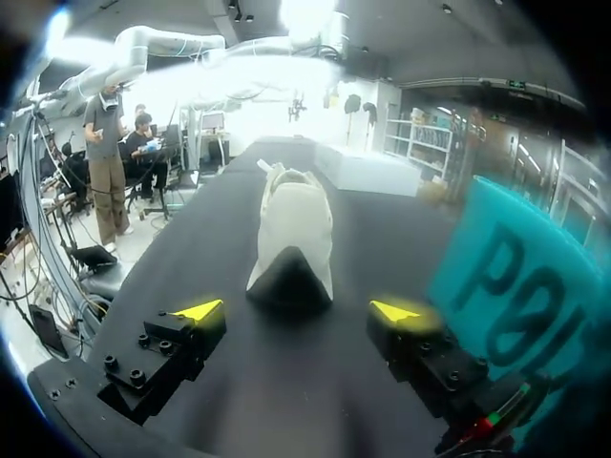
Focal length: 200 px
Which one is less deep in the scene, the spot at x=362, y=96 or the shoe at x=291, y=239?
The shoe at x=291, y=239 is closer.
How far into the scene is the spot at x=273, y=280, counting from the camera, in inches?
Around 6.9 inches.
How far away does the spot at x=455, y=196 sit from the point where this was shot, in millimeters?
Approximately 2698 millimeters.
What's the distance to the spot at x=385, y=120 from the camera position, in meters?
4.200 meters from the camera.
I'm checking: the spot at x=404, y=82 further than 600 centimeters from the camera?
No
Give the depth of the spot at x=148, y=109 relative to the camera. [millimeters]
2671 millimeters from the camera.
